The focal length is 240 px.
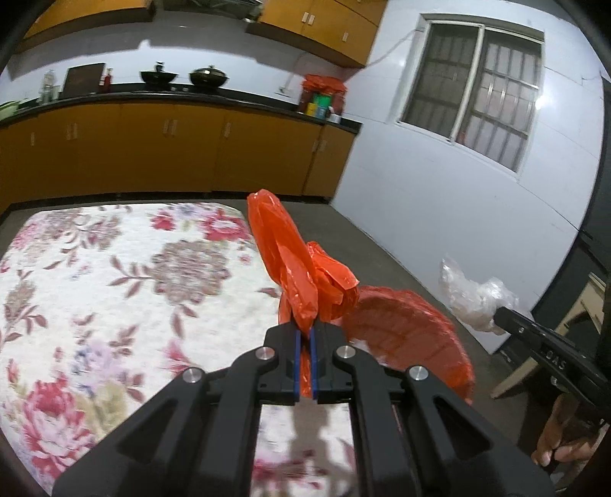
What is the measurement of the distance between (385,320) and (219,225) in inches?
15.12

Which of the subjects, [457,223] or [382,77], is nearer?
[457,223]

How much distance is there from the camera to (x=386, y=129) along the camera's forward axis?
1.666 m

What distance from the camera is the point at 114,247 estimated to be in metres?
0.296

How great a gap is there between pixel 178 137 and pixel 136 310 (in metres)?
1.462

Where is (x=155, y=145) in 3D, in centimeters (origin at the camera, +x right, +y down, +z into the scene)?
(-98.1, -68.8, 120.8)

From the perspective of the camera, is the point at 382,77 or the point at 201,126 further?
the point at 382,77

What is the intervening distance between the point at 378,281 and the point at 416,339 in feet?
3.322

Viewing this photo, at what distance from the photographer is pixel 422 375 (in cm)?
6.1

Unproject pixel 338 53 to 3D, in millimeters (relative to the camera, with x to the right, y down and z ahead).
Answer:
(309, -1768, 1548)

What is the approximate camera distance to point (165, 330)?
0.227 metres

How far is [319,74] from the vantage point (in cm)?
190.8

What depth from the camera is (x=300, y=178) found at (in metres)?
1.954

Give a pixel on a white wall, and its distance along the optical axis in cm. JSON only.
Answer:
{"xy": [458, 210], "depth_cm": 126.1}

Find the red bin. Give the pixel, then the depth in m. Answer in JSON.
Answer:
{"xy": [412, 336], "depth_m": 0.429}

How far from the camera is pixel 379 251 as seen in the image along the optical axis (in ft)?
5.799

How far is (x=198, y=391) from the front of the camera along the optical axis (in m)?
0.055

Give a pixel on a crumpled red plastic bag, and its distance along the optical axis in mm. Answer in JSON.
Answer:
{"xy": [290, 263], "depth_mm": 108}

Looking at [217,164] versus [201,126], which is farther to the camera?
[217,164]

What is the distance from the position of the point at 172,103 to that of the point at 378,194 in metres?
1.672
